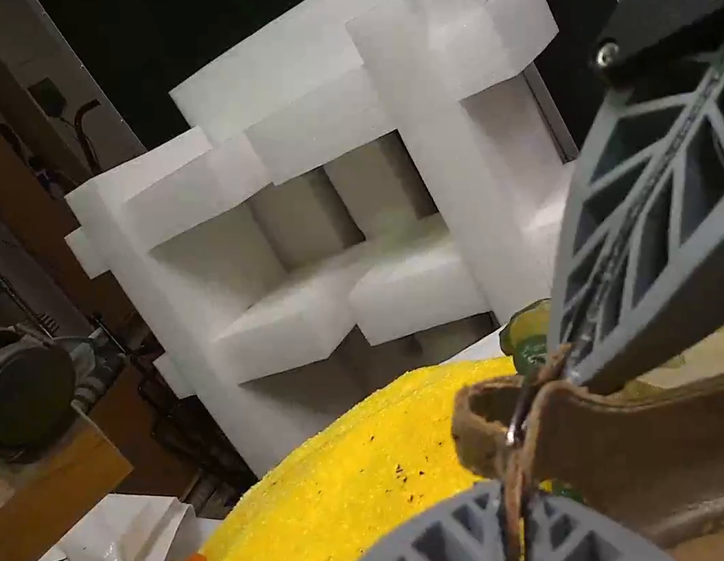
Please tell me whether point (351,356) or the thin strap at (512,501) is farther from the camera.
Point (351,356)
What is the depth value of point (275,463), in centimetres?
About 121.7 cm
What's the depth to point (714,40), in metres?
About 0.110 m
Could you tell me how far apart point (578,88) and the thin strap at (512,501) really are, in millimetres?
About 1084 mm
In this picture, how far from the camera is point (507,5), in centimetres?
About 84.1 cm
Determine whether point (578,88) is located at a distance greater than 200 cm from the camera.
No
